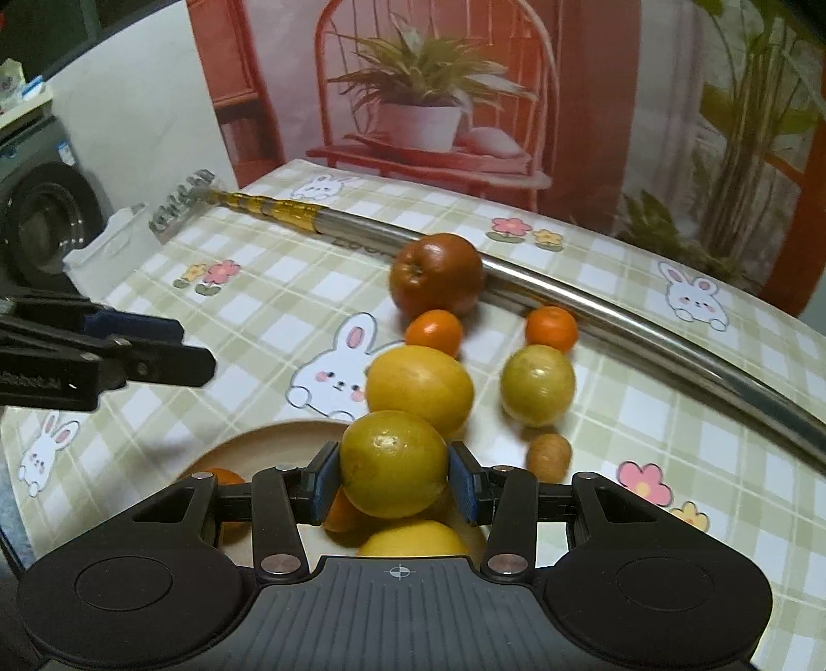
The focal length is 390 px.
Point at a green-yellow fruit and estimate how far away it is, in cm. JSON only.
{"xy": [394, 470], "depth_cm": 12.6}
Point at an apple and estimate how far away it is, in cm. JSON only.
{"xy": [437, 274], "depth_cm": 24.6}
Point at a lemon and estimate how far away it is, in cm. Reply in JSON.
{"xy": [419, 390], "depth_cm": 19.6}
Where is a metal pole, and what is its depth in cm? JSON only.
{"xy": [620, 320], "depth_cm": 23.6}
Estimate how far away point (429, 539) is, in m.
0.137
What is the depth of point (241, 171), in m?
0.794
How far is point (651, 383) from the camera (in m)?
0.231
